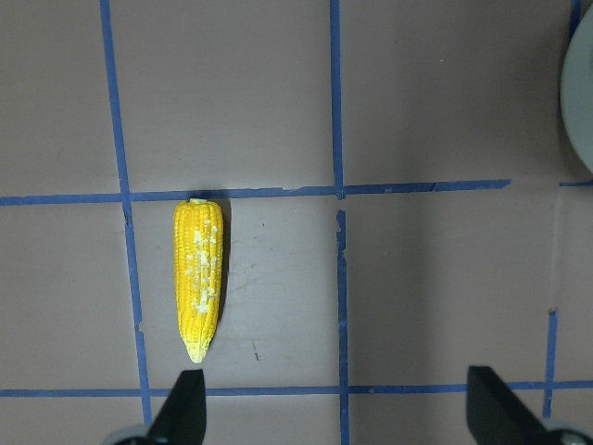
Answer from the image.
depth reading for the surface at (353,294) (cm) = 49.4
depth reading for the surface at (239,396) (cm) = 52.1
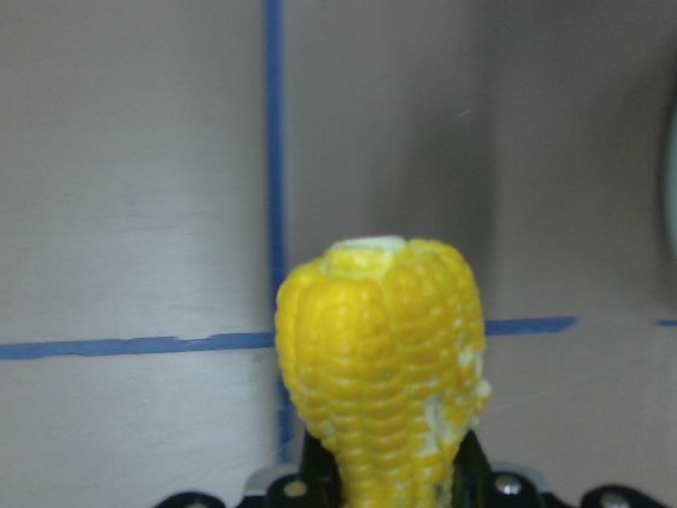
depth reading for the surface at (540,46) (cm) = 31.7
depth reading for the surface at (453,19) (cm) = 31.2
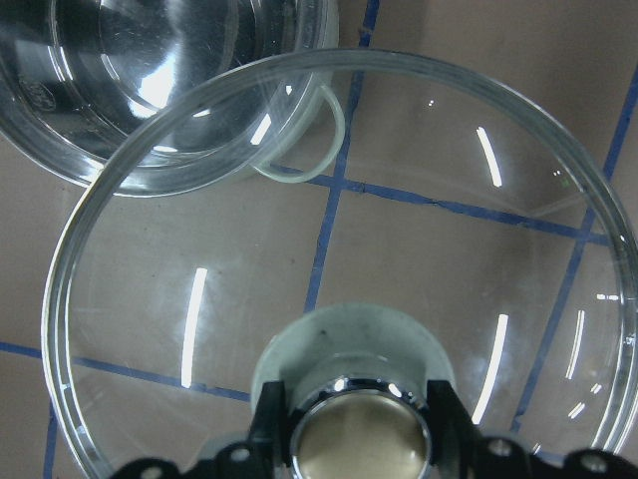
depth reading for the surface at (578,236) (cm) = 43.4
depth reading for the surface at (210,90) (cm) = 17.7
